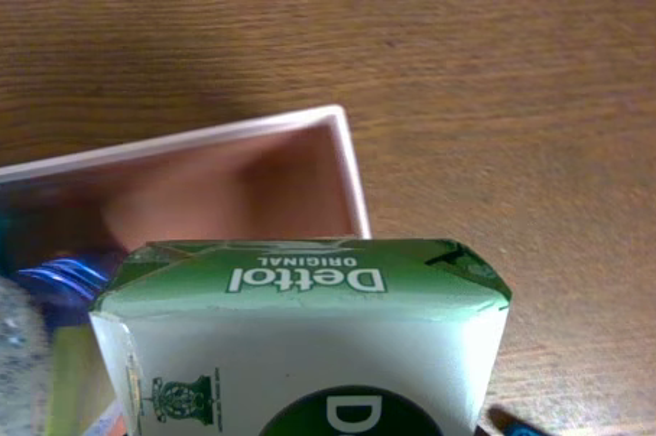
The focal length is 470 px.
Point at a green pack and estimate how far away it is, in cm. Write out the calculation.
Pixel: (299, 352)
Endpoints: (111, 379), (487, 379)
Apparent span = 487 − 111 = 376 px
Actual span ≈ 5.1 cm
Depth = focal length × actual span ÷ apparent span = 470 × 5.1 ÷ 376 = 6.4 cm
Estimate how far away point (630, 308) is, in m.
0.230
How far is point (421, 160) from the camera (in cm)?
22.0
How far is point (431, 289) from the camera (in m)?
0.062
